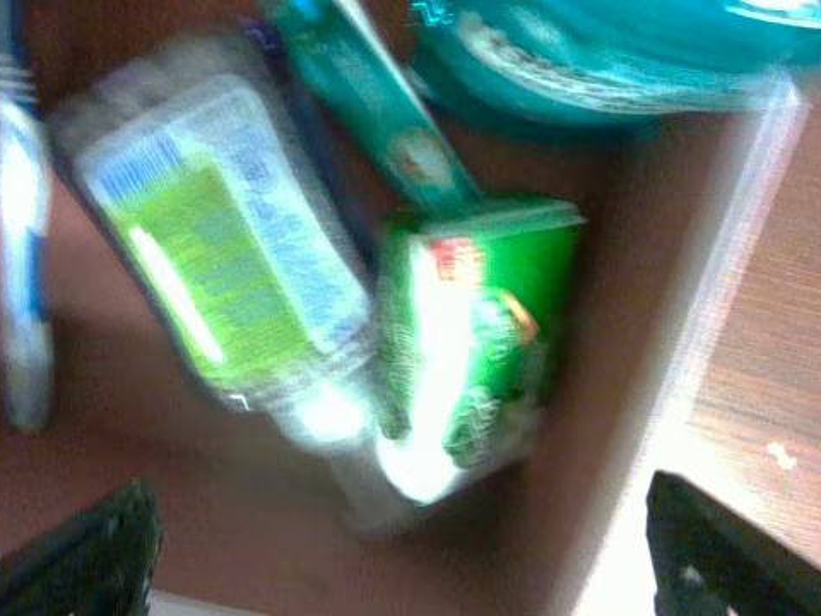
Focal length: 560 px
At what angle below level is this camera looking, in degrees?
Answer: 78
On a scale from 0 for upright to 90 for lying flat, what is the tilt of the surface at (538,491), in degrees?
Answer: 1
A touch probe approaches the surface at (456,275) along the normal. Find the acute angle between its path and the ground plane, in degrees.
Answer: 77
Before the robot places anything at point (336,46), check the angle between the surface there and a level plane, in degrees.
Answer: 6
